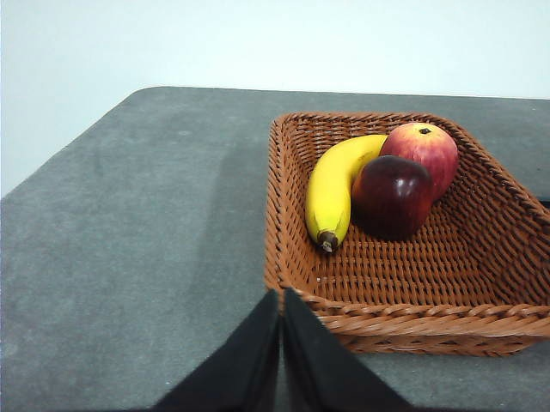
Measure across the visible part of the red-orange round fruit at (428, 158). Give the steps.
Actual size ≈ 6.7 cm
Edge pixels: (398, 128), (451, 181)
Size in pixels = √((451 - 398)² + (181 - 128)²) = 75 px
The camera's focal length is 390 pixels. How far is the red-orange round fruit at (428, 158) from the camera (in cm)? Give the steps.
Distance from the camera = focal length · actual size / size in pixels = 390 · 6.7 / 75 = 34.8 cm
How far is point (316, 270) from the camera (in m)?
0.290
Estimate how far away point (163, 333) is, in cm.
25.3
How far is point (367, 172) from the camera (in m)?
0.316
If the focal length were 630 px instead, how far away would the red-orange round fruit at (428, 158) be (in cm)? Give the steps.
Distance from the camera = focal length · actual size / size in pixels = 630 · 6.7 / 75 = 56.3 cm
